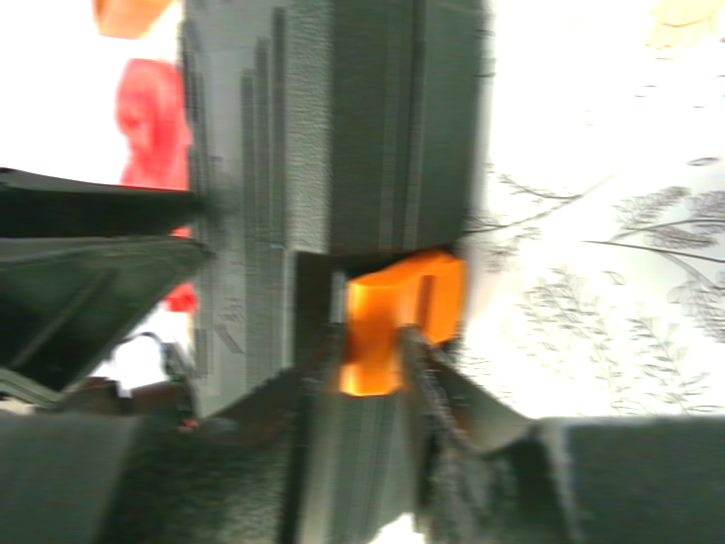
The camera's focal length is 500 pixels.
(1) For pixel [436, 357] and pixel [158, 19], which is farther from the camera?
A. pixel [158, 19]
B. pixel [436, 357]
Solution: A. pixel [158, 19]
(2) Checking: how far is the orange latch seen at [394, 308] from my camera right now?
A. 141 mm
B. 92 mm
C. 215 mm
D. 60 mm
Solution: A. 141 mm
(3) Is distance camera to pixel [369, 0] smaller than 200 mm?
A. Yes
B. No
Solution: A. Yes
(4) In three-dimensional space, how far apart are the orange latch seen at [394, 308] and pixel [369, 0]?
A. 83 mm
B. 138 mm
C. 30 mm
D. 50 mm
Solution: A. 83 mm
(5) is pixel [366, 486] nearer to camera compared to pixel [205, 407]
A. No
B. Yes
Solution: B. Yes
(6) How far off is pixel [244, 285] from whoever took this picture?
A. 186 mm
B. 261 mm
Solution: A. 186 mm
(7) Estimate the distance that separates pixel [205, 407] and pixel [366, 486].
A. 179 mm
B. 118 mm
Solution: B. 118 mm
